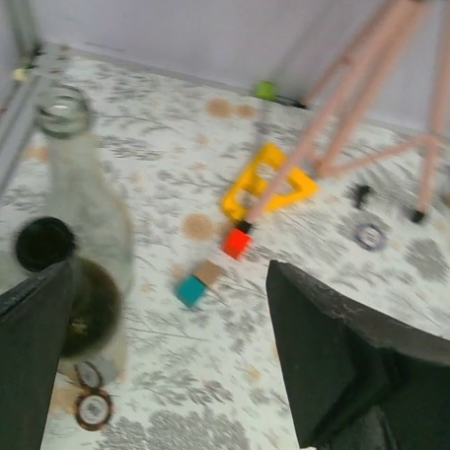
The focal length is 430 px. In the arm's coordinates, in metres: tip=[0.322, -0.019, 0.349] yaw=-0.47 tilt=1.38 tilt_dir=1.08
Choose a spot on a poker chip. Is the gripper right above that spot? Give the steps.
Poker chip: at (94, 405)
Spot straight below the gripper: (140, 390)
Gap right in the picture ≈ -0.047 m
Gap up in the picture ≈ -0.014 m
Picture right, in the arm's axes = (cos(yaw), sin(yaw)) = (cos(-0.47), sin(-0.47)) = (0.892, -0.453)
Picture up, in the arm's axes = (-sin(yaw), cos(yaw)) = (0.453, 0.892)
Move = gap right * picture right + gap up * picture up = -0.047 * (0.892, -0.453) + (-0.014) * (0.453, 0.892) = (-0.048, 0.009) m
Target = tip + move = (0.322, -0.019) + (-0.048, 0.009) = (0.274, -0.010) m
Length of the move = sqrt((-0.048)^2 + 0.009^2) = 0.049 m
Lined up (within 0.02 m)? 0.049 >= 0.02, so no
